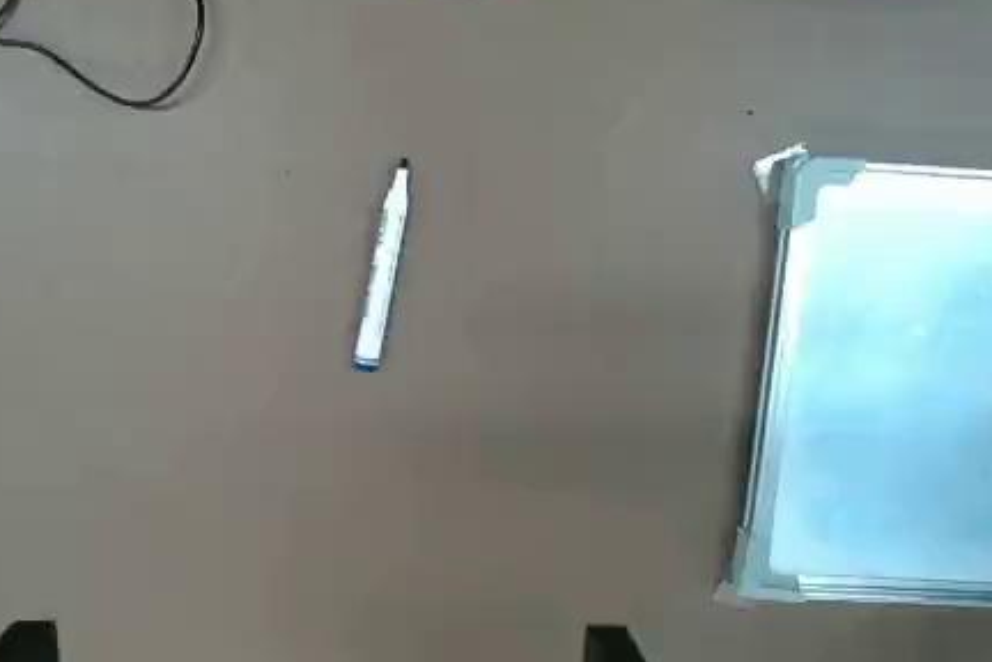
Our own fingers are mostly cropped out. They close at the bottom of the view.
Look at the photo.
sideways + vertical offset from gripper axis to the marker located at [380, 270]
Right by 0.5 cm; up by 4.7 cm.
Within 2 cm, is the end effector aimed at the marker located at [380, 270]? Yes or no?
no
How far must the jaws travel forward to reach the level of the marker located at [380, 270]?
Approx. 42.3 cm.
